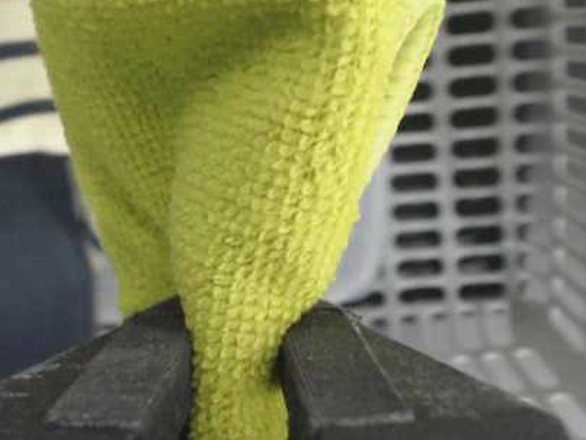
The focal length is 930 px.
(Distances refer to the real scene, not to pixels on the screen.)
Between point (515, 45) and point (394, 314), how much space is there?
13.5 centimetres

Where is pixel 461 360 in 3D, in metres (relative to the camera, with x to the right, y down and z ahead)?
(0.078, 0.065, 0.426)

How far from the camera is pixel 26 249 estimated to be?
1.130 feet

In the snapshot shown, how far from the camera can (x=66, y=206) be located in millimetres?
351

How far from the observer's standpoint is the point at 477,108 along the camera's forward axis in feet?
1.39

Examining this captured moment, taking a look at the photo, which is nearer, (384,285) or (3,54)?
(3,54)

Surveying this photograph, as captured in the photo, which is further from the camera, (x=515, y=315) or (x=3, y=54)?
(x=515, y=315)

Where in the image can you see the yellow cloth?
(236, 138)

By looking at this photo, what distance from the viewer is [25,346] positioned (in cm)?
34.7

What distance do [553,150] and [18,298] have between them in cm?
23.4

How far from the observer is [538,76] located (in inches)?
16.19

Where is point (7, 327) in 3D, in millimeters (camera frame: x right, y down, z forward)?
(-108, 41, 345)

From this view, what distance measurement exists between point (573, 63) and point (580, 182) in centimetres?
5.0

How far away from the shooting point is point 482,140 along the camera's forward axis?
0.43 metres

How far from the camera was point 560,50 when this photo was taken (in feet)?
1.28

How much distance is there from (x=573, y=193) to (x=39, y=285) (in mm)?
228

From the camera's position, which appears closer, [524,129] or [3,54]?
[3,54]

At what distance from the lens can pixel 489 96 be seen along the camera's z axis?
0.42 m
